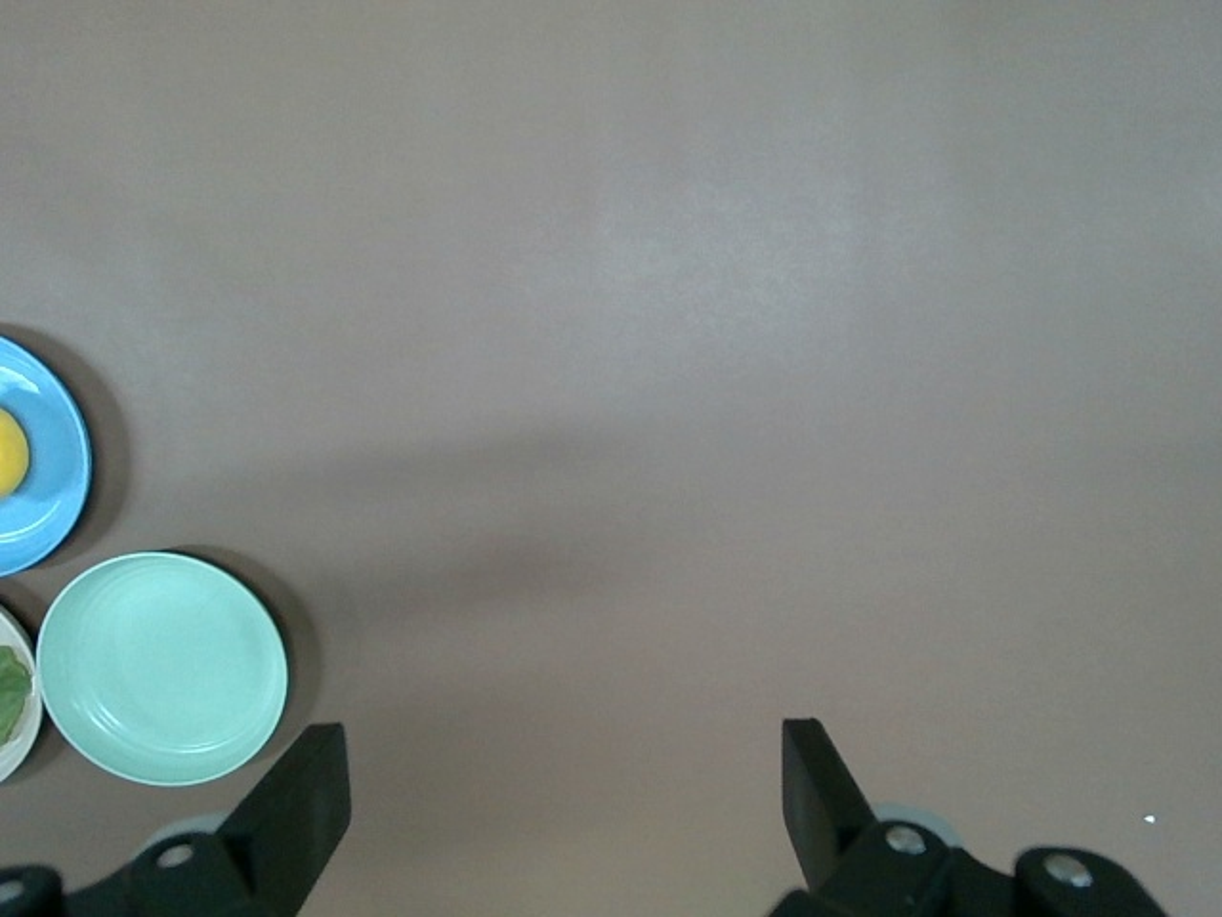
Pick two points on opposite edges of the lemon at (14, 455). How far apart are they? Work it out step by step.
Physical size: about 5.4 cm
Opposite edges: (14, 419), (14, 490)
Size in the image = 490 - 419 = 71 px
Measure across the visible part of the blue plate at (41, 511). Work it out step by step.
Physical size: about 14.8 cm
Opposite edges: (45, 367), (45, 556)
Size in the image = 556 - 367 = 189 px
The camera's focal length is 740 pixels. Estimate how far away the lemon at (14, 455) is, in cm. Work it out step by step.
Depth = focal length * physical size / size in the image = 740 * 5.4 / 71 = 56.3 cm
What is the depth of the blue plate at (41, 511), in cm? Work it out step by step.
Depth = focal length * physical size / size in the image = 740 * 14.8 / 189 = 57.9 cm
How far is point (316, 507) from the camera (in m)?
0.592
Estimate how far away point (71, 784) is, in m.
0.627
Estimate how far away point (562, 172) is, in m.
0.553
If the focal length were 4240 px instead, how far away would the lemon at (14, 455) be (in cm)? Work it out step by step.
Depth = focal length * physical size / size in the image = 4240 * 5.4 / 71 = 322.5 cm
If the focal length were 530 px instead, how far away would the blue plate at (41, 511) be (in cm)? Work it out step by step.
Depth = focal length * physical size / size in the image = 530 * 14.8 / 189 = 41.5 cm
